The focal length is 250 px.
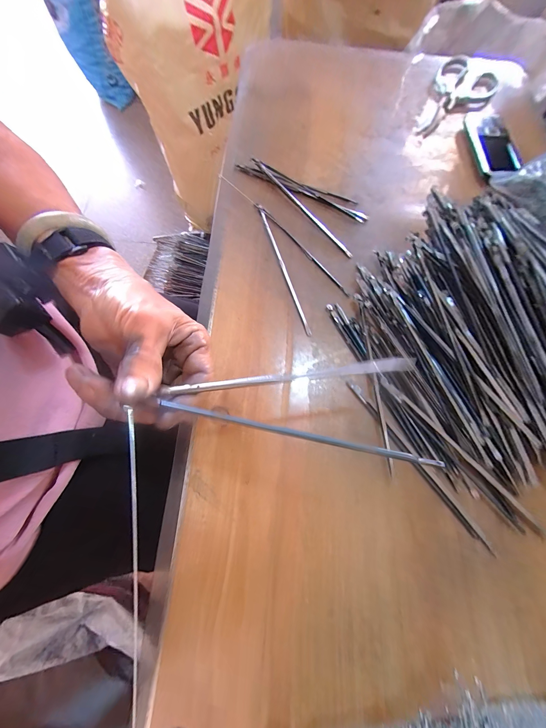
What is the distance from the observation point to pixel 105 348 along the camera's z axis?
0.616 ft

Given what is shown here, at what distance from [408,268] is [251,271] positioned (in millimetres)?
170

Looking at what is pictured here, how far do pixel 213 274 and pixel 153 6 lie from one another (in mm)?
667

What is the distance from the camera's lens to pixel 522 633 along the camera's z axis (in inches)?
7.74

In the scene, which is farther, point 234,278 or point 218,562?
point 234,278

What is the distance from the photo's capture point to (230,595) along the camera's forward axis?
0.651 feet

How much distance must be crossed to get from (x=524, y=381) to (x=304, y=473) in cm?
21.2

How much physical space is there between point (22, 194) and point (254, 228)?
0.213 meters

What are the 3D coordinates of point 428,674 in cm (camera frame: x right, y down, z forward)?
(11.8, 23.5, 18.7)

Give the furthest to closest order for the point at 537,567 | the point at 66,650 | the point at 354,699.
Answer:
the point at 66,650
the point at 537,567
the point at 354,699

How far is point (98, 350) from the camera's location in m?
0.190

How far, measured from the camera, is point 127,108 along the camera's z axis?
1.245 metres

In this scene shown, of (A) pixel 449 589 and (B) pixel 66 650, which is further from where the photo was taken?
(B) pixel 66 650

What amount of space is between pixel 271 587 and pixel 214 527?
0.210 ft

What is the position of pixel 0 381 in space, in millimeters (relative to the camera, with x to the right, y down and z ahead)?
(-231, 14, 209)

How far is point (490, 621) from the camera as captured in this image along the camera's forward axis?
198mm

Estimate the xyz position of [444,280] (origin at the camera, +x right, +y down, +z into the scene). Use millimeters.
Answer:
(169, -82, 244)

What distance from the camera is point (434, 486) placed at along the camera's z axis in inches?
8.89

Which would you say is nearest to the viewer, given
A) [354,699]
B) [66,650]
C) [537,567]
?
[354,699]

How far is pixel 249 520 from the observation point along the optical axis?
0.695 ft

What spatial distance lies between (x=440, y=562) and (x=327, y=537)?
9.7cm

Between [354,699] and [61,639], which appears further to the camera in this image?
[61,639]

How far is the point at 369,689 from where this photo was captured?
0.184 meters
